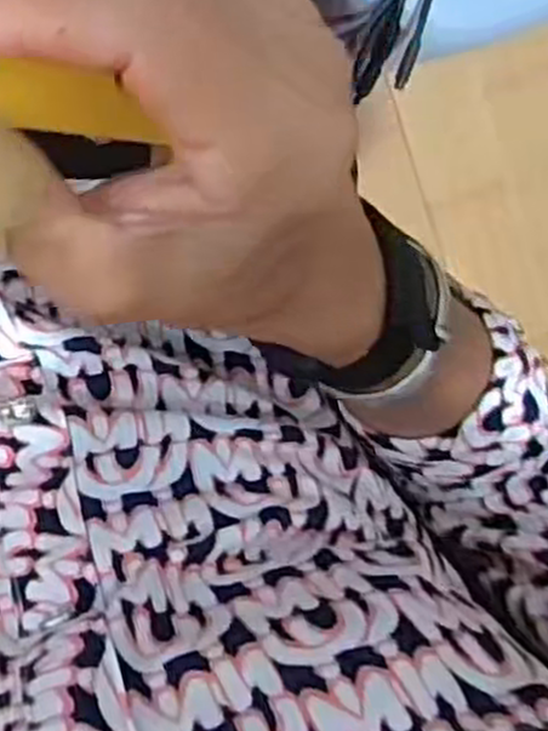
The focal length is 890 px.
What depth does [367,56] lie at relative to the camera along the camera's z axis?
527mm

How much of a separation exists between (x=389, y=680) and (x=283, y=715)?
0.029 m

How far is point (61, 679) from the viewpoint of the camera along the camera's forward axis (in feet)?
0.793

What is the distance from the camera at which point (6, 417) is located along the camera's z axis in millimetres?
289

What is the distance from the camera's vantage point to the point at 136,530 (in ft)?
0.982

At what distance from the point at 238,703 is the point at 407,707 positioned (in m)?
0.041

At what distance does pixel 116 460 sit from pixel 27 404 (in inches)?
1.50

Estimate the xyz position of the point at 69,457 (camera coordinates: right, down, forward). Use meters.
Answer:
(-0.069, 0.030, 0.298)

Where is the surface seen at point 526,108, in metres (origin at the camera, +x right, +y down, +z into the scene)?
(0.240, -0.252, 0.882)

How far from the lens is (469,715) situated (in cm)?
24.8

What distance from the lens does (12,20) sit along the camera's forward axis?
0.139 metres

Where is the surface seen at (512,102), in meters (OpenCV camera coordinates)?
(0.225, -0.257, 0.875)

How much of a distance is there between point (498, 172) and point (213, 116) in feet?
2.597

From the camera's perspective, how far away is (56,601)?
28.6cm

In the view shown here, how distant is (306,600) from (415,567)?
39 millimetres

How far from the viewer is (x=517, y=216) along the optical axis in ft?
2.990

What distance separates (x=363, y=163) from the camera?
0.878 m

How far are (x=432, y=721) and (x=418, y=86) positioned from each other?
67.5 centimetres
